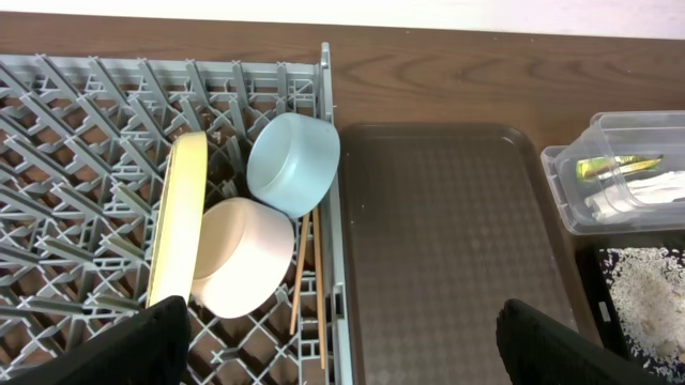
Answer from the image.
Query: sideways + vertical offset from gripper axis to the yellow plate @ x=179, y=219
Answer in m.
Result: Left by 0.11 m, down by 0.05 m
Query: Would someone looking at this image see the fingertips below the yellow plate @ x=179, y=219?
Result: Yes
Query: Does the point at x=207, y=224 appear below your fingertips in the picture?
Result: No
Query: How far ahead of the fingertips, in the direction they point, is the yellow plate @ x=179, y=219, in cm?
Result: Around 13 cm
